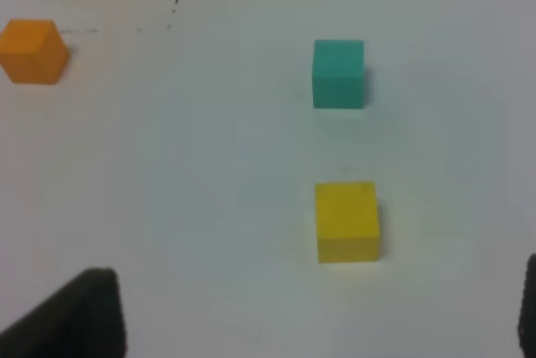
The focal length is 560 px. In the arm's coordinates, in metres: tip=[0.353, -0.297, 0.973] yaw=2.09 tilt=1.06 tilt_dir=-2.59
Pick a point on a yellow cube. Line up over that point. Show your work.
Yellow cube: pixel (347, 221)
Going straight down, the gripper lands: below the image
Error right in the image: about 0.019 m
Error up in the image: about 0.134 m
Image right, in the arm's axes = (cos(yaw), sin(yaw)) = (cos(2.09), sin(2.09)) = (-0.496, 0.868)
Image up, in the arm's axes = (-sin(yaw), cos(yaw)) = (-0.868, -0.496)
Move = error right * image right + error up * image up = 0.019 * (-0.496, 0.868) + 0.134 * (-0.868, -0.496) = (-0.126, -0.050) m
Goal = tip + move = (0.353, -0.297) + (-0.126, -0.050) = (0.227, -0.347) m
Distance to move = sqrt((-0.126)^2 + (-0.050)^2) = 0.136 m
Lined up to begin with (within 0.02 m)? 0.136 >= 0.02, so no
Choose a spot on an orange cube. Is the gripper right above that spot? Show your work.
Orange cube: pixel (32, 51)
Going straight down, the gripper lands: below the image
Error right in the image: about -0.225 m
Error up in the image: about 0.296 m
Image right, in the arm's axes = (cos(yaw), sin(yaw)) = (cos(2.09), sin(2.09)) = (-0.496, 0.868)
Image up, in the arm's axes = (-sin(yaw), cos(yaw)) = (-0.868, -0.496)
Move = error right * image right + error up * image up = -0.225 * (-0.496, 0.868) + 0.296 * (-0.868, -0.496) = (-0.145, -0.342) m
Goal = tip + move = (0.353, -0.297) + (-0.145, -0.342) = (0.208, -0.639) m
Distance to move = sqrt((-0.145)^2 + (-0.342)^2) = 0.371 m
Lined up (within 0.02 m)? 0.371 >= 0.02, so no
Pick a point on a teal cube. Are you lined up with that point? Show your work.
Teal cube: pixel (338, 74)
Going straight down, the gripper lands: below the image
Error right in the image: about 0.020 m
Error up in the image: about 0.261 m
Image right, in the arm's axes = (cos(yaw), sin(yaw)) = (cos(2.09), sin(2.09)) = (-0.496, 0.868)
Image up, in the arm's axes = (-sin(yaw), cos(yaw)) = (-0.868, -0.496)
Move = error right * image right + error up * image up = 0.020 * (-0.496, 0.868) + 0.261 * (-0.868, -0.496) = (-0.236, -0.112) m
Goal = tip + move = (0.353, -0.297) + (-0.236, -0.112) = (0.117, -0.409) m
Distance to move = sqrt((-0.236)^2 + (-0.112)^2) = 0.261 m
Lined up (within 0.02 m)? 0.261 >= 0.02, so no
